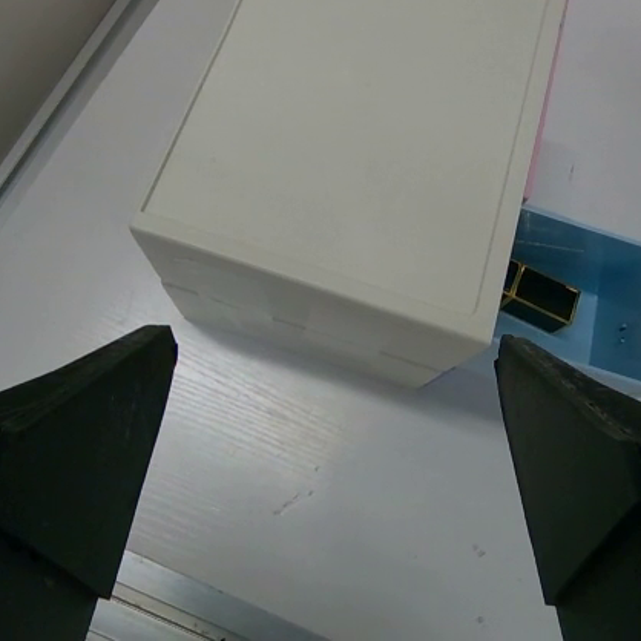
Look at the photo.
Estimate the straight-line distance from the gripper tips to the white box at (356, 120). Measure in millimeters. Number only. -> 170
